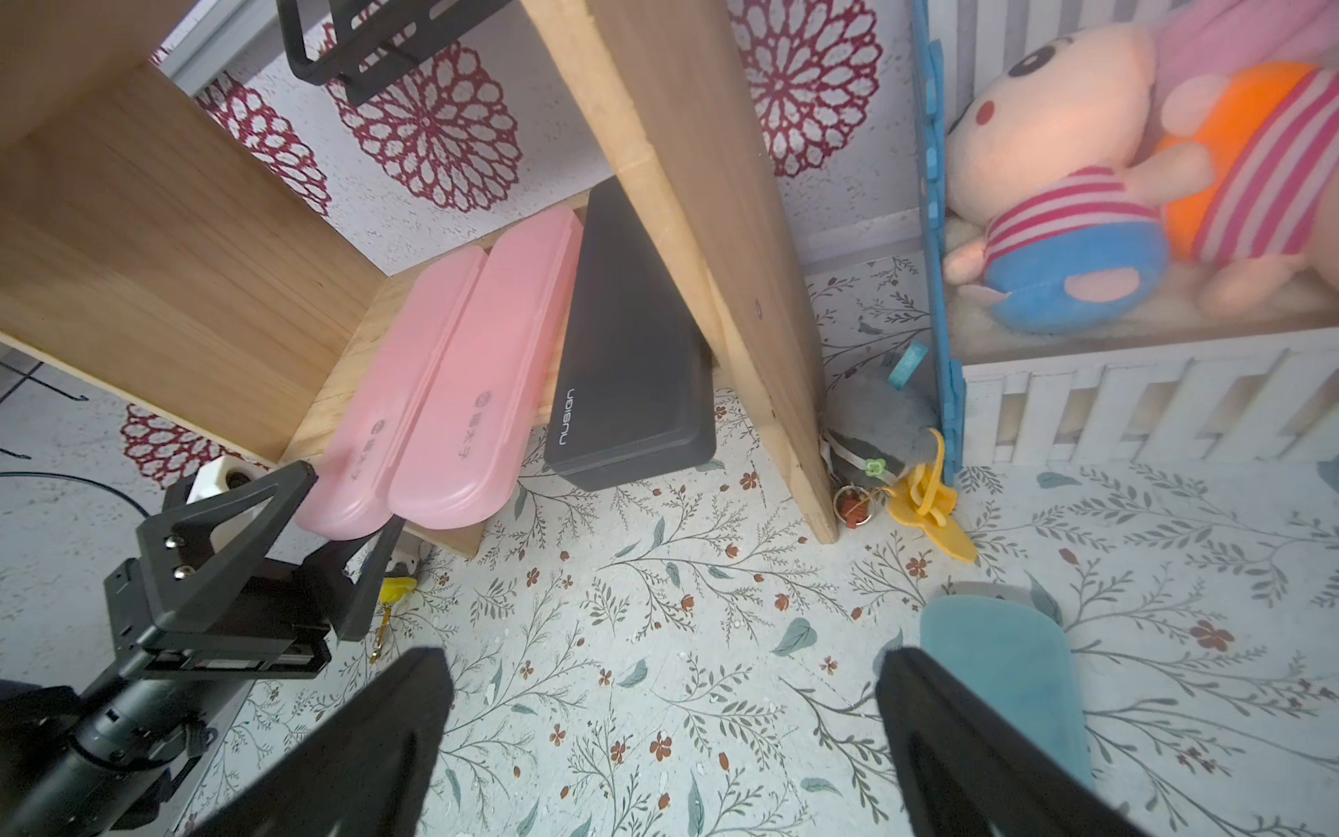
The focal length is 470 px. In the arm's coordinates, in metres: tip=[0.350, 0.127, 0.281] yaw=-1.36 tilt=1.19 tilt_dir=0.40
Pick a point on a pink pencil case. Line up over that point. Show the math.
Pink pencil case: pixel (453, 483)
Going straight down, the gripper lands at: (858, 773)
Error right in the image ~ -0.129 m
Error up in the image ~ 0.094 m
Image right, in the arm's axes = (cos(yaw), sin(yaw)) = (cos(-1.36), sin(-1.36)) = (0.209, -0.978)
Image up, in the arm's axes = (-sin(yaw), cos(yaw)) = (0.978, 0.209)
Move = error right * image right + error up * image up = -0.129 * (0.209, -0.978) + 0.094 * (0.978, 0.209) = (0.065, 0.146) m
Goal = tip + move = (0.350, 0.127) + (0.065, 0.146) = (0.415, 0.273) m
Length of the move = sqrt(0.065**2 + 0.146**2) = 0.160 m
Lined up to begin with (within 0.02 m)? 0.160 >= 0.02, so no
